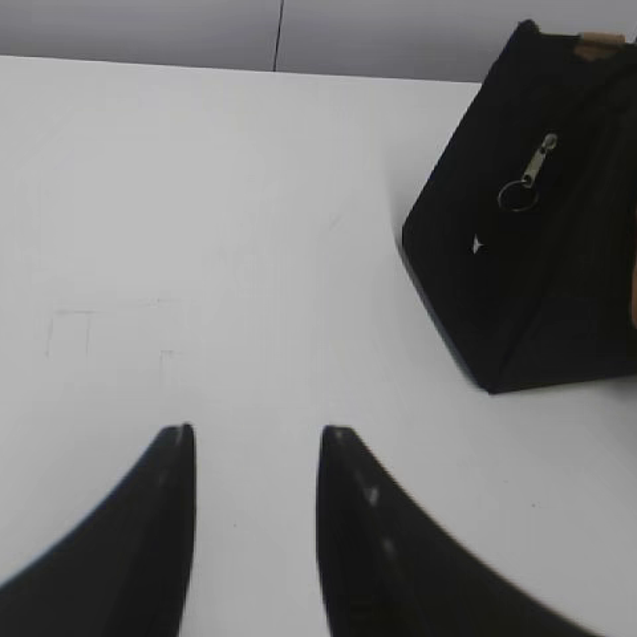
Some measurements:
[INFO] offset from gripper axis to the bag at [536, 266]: 16 cm to the right, 4 cm down
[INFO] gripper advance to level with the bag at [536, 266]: 25 cm
